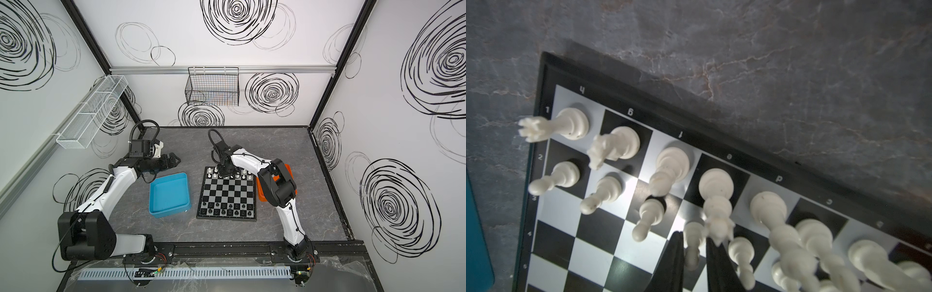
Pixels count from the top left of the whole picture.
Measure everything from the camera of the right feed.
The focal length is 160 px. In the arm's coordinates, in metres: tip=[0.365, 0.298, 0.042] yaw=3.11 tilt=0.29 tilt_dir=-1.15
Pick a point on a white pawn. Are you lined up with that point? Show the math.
White pawn: at (694, 237)
Spot straight below the gripper: (692, 238)
Offset right in the image ≈ 0.001 m
Offset up in the image ≈ -0.002 m
Image right, in the arm's axes = (cos(yaw), sin(yaw)) = (cos(3.11), sin(3.11)) = (-1.000, 0.032)
Image up, in the arm's axes = (-sin(yaw), cos(yaw)) = (-0.032, -1.000)
Move = offset right × image right + offset up × image up = 0.001 × (-1.000, 0.032) + (-0.002) × (-0.032, -1.000) = (-0.001, 0.002) m
Goal = tip + move = (0.365, 0.298) + (-0.001, 0.002) = (0.364, 0.300) m
Distance to move = √((-0.001)² + 0.002²) = 0.002 m
Lined up (within 0.02 m)? 0.002 < 0.02, so yes
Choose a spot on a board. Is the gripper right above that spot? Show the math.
Board: at (567, 240)
Spot straight below the gripper: (692, 238)
Offset right in the image ≈ -0.097 m
Offset up in the image ≈ -0.023 m
Image right, in the arm's axes = (cos(yaw), sin(yaw)) = (cos(3.11), sin(3.11)) = (-1.000, 0.032)
Image up, in the arm's axes = (-sin(yaw), cos(yaw)) = (-0.032, -1.000)
Move = offset right × image right + offset up × image up = -0.097 × (-1.000, 0.032) + (-0.023) × (-0.032, -1.000) = (0.098, 0.020) m
Goal = tip + move = (0.365, 0.298) + (0.098, 0.020) = (0.463, 0.318) m
Distance to move = √(0.098² + 0.020²) = 0.100 m
Lined up (within 0.02 m)? 0.100 ≥ 0.02, so no
